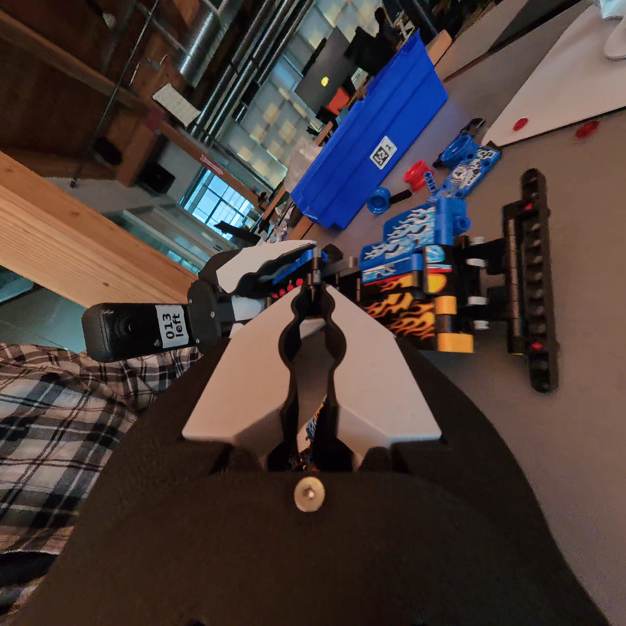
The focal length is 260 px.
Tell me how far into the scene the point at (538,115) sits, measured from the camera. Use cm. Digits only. 22.0
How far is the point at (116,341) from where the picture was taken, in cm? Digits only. 19.4
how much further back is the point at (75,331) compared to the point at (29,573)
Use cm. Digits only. 221.4
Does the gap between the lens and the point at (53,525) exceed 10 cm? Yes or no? yes
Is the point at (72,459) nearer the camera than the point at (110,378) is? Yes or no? yes
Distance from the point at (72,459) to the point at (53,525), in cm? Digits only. 5.0
